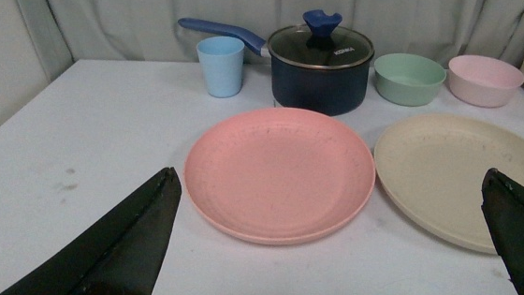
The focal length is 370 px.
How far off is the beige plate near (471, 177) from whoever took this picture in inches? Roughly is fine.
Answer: 18 in
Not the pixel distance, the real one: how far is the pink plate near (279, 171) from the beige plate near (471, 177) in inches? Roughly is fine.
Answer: 9 in
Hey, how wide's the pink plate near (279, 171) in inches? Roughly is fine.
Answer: 9 in
